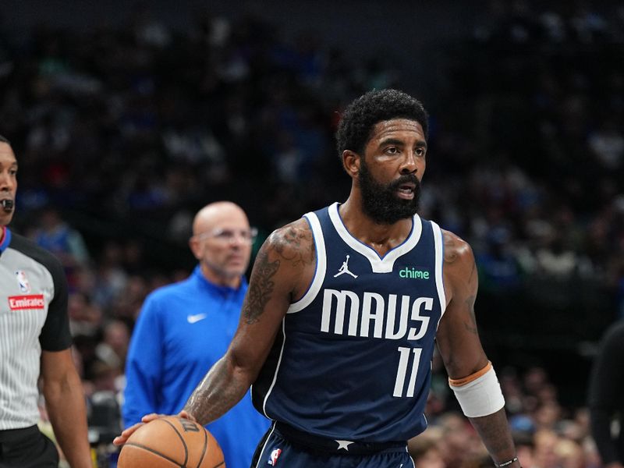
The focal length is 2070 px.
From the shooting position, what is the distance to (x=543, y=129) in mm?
38875

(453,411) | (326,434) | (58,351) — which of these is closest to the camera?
(326,434)

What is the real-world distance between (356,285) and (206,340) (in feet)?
10.7

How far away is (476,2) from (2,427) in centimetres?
3451

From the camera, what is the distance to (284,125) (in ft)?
117

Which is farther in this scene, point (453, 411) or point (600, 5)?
point (600, 5)

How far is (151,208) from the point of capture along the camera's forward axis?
2962 centimetres

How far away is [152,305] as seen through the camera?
11.0m

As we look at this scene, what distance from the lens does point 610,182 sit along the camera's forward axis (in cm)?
3672

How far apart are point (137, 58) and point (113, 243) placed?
23.3 feet

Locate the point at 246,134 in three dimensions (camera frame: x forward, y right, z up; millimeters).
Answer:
(34562, -1087, 1660)

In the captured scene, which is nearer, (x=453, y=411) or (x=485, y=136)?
(x=453, y=411)

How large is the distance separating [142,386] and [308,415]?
10.8 ft

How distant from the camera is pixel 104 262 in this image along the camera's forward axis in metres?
25.7

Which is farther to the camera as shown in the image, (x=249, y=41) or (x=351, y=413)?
(x=249, y=41)

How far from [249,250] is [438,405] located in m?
12.5

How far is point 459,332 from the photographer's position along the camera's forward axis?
820cm

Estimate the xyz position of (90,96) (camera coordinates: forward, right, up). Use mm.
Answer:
(31531, -3368, 2097)

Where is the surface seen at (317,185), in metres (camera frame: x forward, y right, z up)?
(32.94, 0.08, 0.78)

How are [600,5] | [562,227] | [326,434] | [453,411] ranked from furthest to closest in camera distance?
[600,5] → [562,227] → [453,411] → [326,434]

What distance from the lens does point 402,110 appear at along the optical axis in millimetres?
7773

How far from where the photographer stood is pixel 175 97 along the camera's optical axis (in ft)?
110

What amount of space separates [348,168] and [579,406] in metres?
22.6
